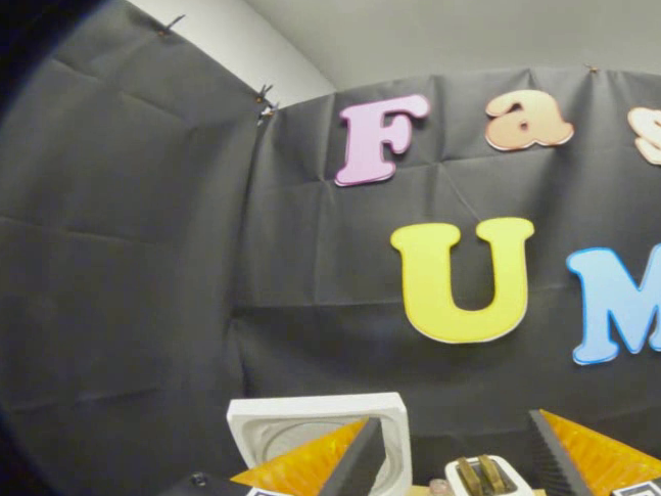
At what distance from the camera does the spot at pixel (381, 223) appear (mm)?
912 millimetres
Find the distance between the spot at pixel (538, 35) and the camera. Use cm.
146.1 centimetres
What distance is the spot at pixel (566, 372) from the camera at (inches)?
23.2 inches
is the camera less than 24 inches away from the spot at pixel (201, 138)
no
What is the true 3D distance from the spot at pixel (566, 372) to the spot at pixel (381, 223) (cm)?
68.2 centimetres
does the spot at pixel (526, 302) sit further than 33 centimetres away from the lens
yes
